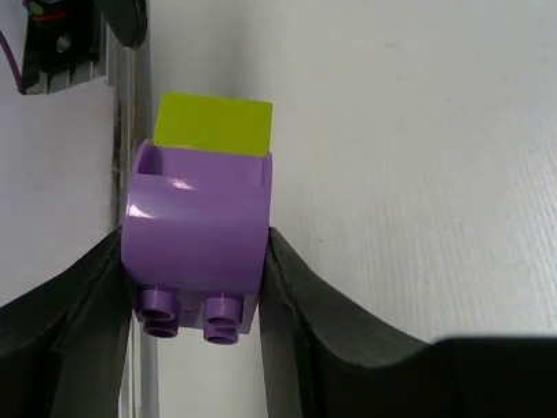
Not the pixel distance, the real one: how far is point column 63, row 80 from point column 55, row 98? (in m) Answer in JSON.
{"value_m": 0.020}
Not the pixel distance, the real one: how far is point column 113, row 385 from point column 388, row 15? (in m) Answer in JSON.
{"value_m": 0.345}
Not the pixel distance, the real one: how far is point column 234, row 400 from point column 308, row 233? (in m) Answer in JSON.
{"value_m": 0.123}
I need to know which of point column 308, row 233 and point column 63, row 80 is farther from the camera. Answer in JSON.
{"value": "point column 63, row 80"}
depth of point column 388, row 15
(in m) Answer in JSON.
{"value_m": 0.387}
